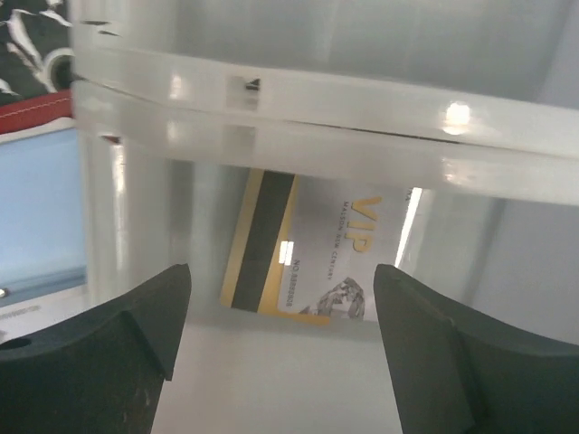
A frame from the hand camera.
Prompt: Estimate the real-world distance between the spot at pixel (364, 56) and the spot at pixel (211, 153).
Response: 9.8 centimetres.

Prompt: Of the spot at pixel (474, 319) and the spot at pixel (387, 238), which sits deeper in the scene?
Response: The spot at pixel (387, 238).

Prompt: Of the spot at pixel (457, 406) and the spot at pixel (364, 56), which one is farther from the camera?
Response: The spot at pixel (364, 56).

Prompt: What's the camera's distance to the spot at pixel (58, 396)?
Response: 6.3 centimetres.

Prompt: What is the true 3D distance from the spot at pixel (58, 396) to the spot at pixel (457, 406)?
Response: 7.3 centimetres.

